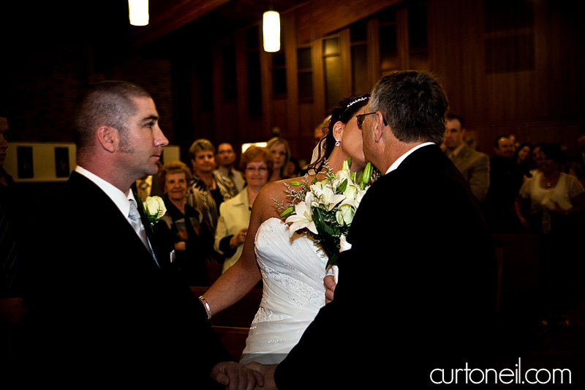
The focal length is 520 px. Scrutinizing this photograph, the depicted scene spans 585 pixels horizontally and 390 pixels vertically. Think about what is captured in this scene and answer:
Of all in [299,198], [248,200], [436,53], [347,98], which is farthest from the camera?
[436,53]

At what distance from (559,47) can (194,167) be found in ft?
31.7

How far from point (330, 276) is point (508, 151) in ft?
21.2

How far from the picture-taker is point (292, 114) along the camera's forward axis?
13.4 metres

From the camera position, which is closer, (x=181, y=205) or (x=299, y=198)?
(x=299, y=198)

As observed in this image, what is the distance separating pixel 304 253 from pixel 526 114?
11109 millimetres

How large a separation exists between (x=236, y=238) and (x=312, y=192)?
232cm

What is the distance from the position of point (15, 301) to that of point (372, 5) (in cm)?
1167

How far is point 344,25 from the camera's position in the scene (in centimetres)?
1275

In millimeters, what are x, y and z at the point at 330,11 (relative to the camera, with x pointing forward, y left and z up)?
(12812, -928, 4523)

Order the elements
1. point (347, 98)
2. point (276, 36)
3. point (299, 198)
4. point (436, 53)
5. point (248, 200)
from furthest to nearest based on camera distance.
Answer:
point (436, 53), point (276, 36), point (248, 200), point (347, 98), point (299, 198)

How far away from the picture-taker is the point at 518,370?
3885 millimetres

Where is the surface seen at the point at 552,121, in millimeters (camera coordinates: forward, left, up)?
(11742, -5871, 1652)

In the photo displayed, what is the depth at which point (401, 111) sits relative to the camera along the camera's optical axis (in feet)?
5.17

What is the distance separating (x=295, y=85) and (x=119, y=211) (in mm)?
12107

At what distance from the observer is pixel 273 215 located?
259cm

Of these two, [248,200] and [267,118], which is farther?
[267,118]

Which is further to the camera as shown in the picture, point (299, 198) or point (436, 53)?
point (436, 53)

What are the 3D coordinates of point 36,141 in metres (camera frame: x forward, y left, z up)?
(10.02, 4.93, 1.03)

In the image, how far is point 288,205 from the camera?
2295 millimetres

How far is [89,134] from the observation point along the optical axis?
166cm

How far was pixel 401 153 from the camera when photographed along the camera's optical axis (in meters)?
1.60

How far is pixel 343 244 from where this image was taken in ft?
5.29
